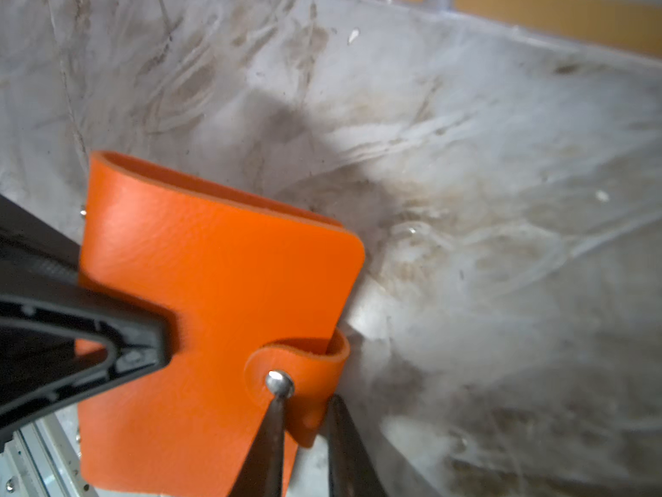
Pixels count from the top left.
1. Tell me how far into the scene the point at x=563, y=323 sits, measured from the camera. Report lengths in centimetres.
7.2 centimetres.
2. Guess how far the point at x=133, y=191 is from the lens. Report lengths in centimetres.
6.5 centimetres.
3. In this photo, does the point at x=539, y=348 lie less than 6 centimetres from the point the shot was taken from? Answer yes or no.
No.
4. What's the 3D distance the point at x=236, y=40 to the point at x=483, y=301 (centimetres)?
12.1 centimetres.
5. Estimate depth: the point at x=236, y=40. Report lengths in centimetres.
11.0 centimetres.
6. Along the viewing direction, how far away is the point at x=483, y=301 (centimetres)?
7.9 centimetres.
